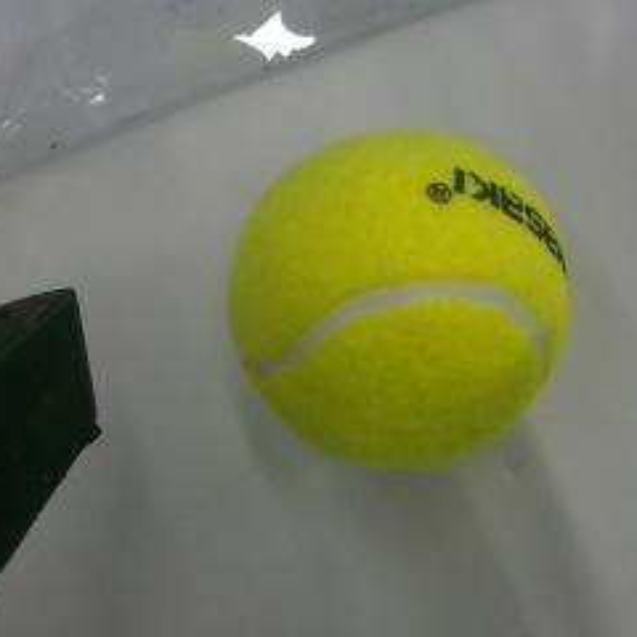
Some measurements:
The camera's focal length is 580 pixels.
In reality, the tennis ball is 5.9 cm wide.
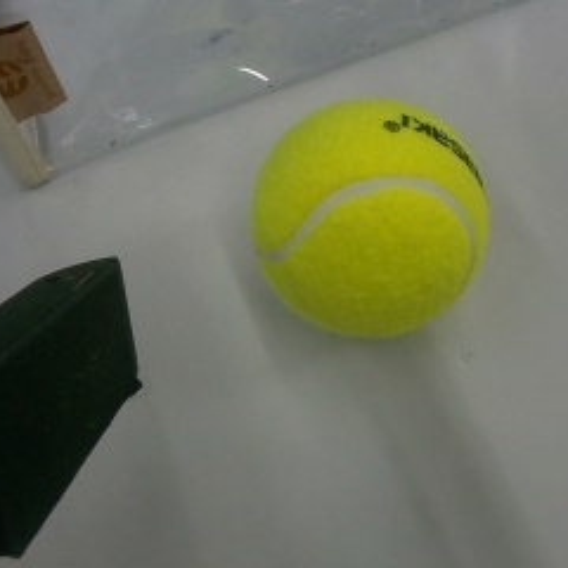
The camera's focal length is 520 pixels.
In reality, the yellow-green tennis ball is 6.1 cm wide.
